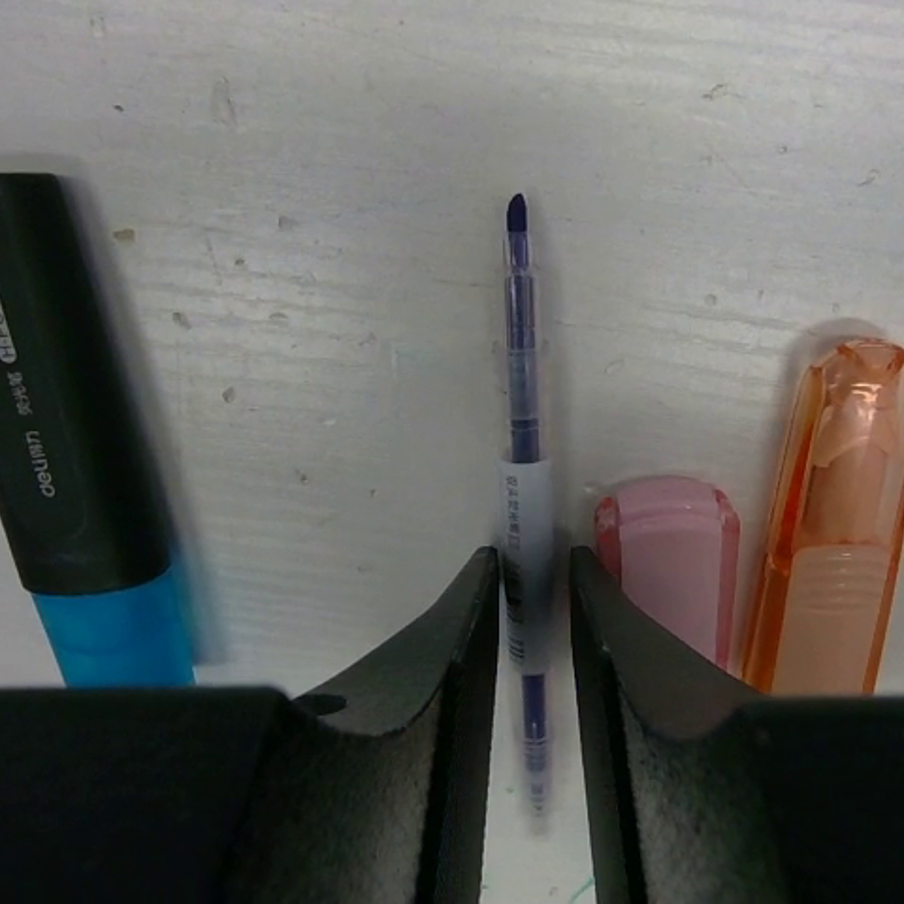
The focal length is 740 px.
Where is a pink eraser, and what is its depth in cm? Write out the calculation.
Position in the image: (667, 532)
Edge pixels: (605, 565), (734, 575)
Size in pixels = √((734 - 605)² + (575 - 565)²) = 129 px
Real size ≈ 2.6 cm
Distance from the camera = focal length · real size / size in pixels = 740 · 2.6 / 129 = 14.9 cm
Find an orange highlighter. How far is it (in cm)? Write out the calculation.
Position in the image: (835, 537)
Edge pixels: (773, 506), (902, 531)
Size in pixels = √((902 - 773)² + (531 - 506)²) = 131 px
Real size ≈ 2.4 cm
Distance from the camera = focal length · real size / size in pixels = 740 · 2.4 / 131 = 13.6 cm
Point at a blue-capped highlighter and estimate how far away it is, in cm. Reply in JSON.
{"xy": [68, 466], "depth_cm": 12.8}
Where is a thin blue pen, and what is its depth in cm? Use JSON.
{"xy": [530, 471], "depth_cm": 14.0}
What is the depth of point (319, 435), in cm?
14.1
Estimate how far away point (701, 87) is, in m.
0.116
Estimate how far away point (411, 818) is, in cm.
6.7
